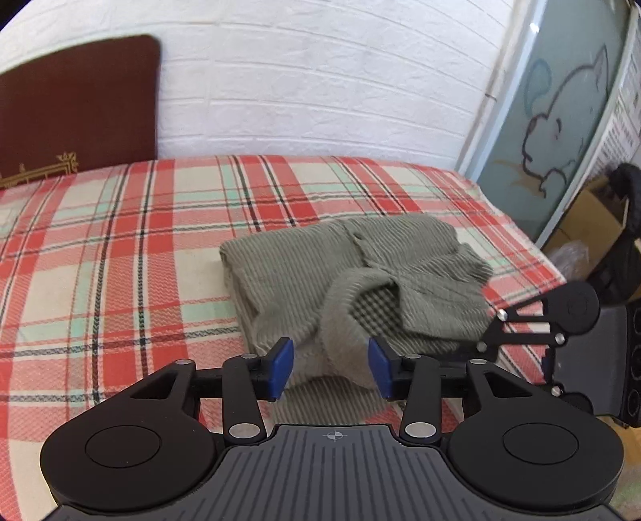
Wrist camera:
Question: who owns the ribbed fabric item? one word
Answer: Unknown

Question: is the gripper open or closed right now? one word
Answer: Open

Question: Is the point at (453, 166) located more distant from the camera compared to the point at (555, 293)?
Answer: yes

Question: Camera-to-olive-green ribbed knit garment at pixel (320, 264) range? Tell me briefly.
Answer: The depth is 26.8cm.

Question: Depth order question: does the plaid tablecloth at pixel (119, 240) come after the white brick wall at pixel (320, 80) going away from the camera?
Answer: no

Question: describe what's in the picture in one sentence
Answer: A black gripper with blue-tipped fingers faces a bunched grey-green ribbed cloth on a red plaid covered surface, with a white brick wall behind.

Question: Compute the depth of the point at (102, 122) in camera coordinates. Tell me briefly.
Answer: About 36.1cm from the camera.

